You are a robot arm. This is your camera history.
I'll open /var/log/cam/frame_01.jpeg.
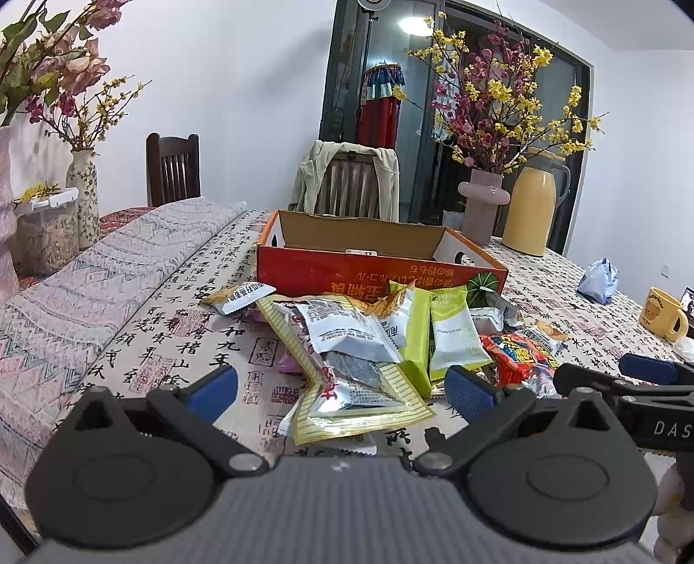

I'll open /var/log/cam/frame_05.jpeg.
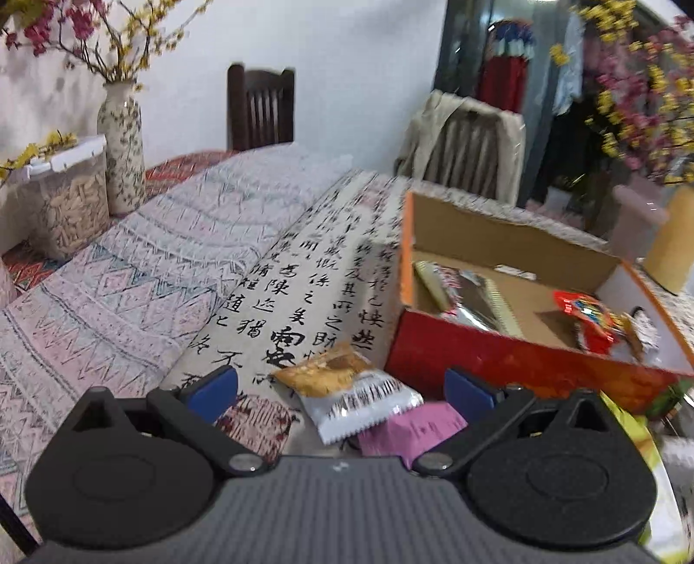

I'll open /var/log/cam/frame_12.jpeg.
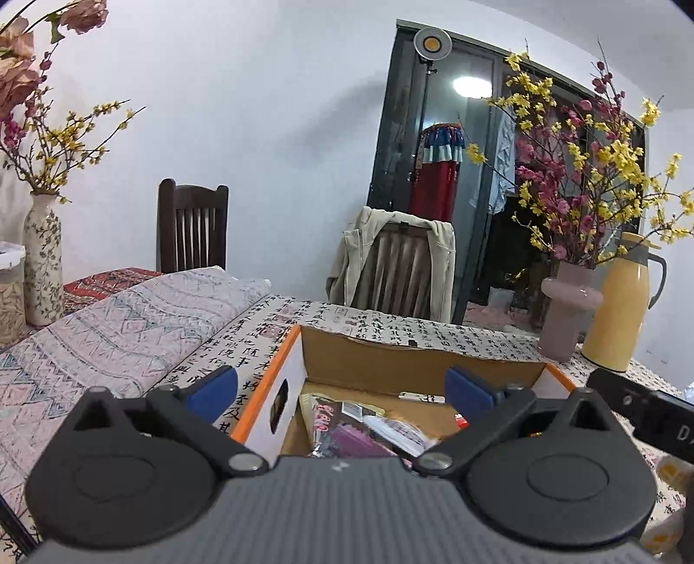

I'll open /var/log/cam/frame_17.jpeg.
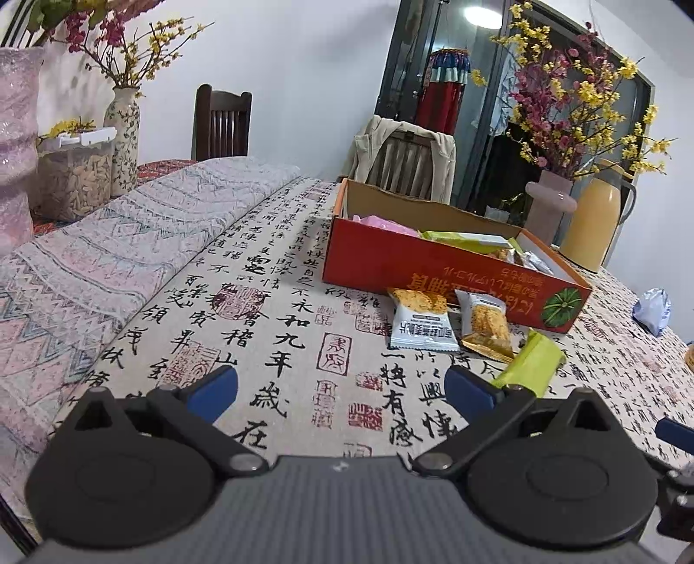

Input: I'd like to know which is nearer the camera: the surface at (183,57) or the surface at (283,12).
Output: The surface at (183,57)
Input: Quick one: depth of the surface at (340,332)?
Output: 27cm
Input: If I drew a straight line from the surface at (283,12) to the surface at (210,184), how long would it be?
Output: 135cm
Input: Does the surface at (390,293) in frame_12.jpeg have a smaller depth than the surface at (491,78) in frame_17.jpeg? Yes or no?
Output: Yes
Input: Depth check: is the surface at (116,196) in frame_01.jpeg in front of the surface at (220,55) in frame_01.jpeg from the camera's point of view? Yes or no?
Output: Yes
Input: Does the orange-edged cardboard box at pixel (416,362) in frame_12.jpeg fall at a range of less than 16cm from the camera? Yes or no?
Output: No
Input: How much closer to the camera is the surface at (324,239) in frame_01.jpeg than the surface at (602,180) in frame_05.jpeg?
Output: 197cm
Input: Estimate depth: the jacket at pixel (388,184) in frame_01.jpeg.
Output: 156cm
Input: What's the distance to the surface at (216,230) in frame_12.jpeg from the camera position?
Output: 113cm
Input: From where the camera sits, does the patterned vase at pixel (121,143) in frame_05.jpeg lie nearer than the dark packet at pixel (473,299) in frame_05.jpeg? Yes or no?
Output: No
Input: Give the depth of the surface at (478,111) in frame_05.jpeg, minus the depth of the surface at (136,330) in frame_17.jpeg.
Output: 94cm
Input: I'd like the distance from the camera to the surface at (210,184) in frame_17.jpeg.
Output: 53cm
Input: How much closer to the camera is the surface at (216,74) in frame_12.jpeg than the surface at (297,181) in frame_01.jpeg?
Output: 72cm
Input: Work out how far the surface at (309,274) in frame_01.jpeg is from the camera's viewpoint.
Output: 37cm
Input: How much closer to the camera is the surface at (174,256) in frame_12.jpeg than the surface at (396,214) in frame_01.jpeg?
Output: 78cm
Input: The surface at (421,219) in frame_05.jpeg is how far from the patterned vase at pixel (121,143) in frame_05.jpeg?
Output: 41cm
